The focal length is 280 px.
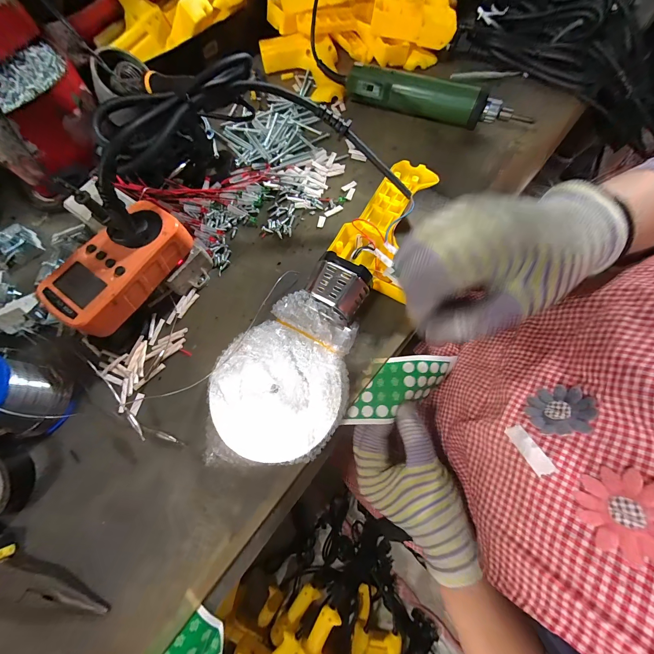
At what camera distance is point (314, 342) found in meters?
0.252

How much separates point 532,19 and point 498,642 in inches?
27.63

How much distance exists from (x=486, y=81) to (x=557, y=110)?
10.9 cm

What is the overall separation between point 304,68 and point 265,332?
436 mm

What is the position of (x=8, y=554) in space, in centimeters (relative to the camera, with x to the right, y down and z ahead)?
(-25.1, 17.9, 21.9)

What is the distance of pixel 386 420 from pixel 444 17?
552 mm

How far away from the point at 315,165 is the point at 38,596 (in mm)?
479

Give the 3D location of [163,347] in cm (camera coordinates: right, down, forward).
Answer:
(-16.7, 2.1, 28.5)

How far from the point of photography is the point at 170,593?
8.43 inches

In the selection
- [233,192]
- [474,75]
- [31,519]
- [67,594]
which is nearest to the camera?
[67,594]

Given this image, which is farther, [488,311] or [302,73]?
[302,73]

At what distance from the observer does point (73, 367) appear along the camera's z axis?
0.275 m

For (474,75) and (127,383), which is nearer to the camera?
(127,383)

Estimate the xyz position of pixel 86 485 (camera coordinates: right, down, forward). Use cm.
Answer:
(-20.9, 13.8, 24.2)

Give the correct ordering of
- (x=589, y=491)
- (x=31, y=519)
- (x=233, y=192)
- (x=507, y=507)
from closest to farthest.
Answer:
(x=589, y=491)
(x=507, y=507)
(x=31, y=519)
(x=233, y=192)

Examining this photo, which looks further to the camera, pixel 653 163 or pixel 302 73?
pixel 302 73

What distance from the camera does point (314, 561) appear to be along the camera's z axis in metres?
0.852

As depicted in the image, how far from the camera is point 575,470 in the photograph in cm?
15.4

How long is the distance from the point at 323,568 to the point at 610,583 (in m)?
0.921

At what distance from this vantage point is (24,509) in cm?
23.6

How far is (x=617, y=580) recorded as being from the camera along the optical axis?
12.5cm

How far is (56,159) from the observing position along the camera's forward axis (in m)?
0.342

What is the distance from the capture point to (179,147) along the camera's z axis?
364 millimetres
